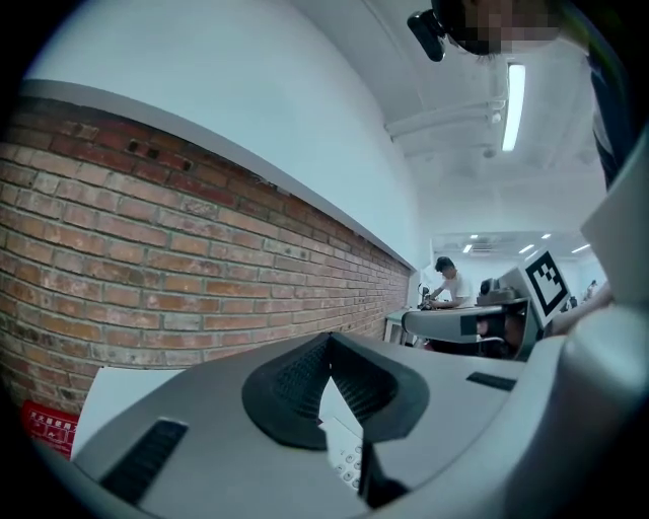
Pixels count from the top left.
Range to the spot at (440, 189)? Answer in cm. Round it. 243 cm.
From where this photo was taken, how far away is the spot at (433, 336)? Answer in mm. 123 mm.
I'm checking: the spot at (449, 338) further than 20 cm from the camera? No.
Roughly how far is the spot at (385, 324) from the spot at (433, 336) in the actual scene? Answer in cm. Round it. 172 cm.
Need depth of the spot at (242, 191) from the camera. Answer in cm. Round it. 48 cm.
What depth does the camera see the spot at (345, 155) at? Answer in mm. 718 mm.
